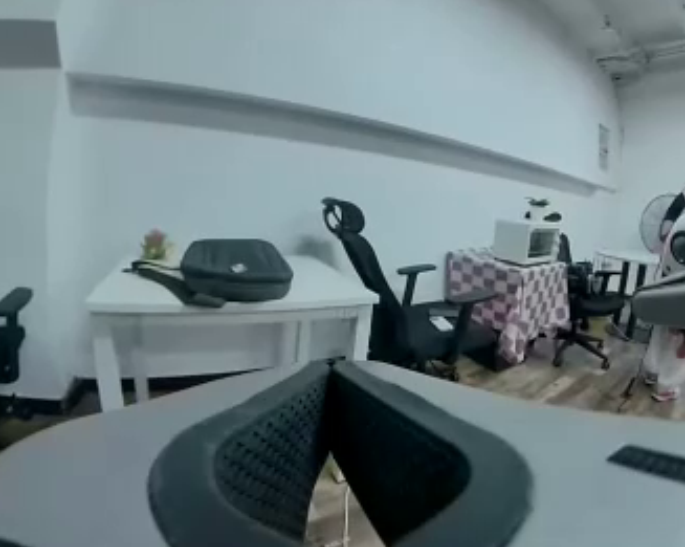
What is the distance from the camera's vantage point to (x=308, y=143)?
5.102ft

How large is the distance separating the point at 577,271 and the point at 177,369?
8.842 ft

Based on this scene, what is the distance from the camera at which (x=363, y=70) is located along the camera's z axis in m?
1.44

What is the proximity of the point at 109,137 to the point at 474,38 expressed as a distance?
2.37 meters

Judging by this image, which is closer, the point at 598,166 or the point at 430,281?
the point at 430,281

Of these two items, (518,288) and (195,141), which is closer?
(195,141)

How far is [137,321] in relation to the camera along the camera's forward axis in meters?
0.71

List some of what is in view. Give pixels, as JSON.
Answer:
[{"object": "bag", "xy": [233, 267]}]

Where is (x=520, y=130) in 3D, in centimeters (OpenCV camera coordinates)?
(146.0, -109.1, 219.4)

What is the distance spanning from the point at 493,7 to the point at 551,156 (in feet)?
4.69

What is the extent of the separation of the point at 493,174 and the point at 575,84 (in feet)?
5.88

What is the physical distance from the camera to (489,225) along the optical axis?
241.2 cm

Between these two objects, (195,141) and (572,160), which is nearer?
(195,141)

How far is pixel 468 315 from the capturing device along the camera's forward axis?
1350 millimetres

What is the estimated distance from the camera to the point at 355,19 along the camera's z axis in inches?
52.83

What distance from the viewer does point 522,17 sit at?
6.568ft

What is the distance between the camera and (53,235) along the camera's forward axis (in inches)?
38.86

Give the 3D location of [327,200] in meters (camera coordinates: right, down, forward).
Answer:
(-0.063, -0.316, 1.339)
